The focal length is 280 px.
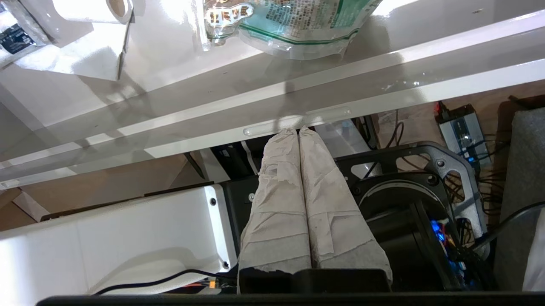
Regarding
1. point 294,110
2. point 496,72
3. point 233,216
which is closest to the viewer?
point 496,72

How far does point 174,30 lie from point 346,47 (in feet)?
0.968

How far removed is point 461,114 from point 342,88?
0.725 meters

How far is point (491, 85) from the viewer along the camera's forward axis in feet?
0.729

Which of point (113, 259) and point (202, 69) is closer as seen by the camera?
point (113, 259)

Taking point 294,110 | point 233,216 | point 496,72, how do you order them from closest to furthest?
point 496,72, point 294,110, point 233,216

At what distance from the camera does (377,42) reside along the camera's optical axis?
315mm

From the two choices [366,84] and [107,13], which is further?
[107,13]

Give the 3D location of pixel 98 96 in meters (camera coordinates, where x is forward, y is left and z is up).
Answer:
(0.590, 0.380, 0.129)

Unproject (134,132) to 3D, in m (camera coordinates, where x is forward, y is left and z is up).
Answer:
(0.448, 0.228, 0.038)

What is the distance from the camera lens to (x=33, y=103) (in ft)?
2.121

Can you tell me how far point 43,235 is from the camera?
244 mm

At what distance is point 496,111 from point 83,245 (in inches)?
40.18

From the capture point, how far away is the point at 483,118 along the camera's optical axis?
2.714 feet

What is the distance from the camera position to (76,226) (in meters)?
0.268

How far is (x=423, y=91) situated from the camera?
24.4 centimetres

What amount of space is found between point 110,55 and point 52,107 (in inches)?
10.25

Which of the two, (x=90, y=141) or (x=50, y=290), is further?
(x=90, y=141)

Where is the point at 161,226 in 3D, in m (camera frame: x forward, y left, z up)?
(0.348, 0.143, -0.089)

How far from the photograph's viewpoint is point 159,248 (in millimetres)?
338

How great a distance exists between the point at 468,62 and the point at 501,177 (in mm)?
880

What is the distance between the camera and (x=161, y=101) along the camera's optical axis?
47.2cm

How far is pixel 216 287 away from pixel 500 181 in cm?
96.8
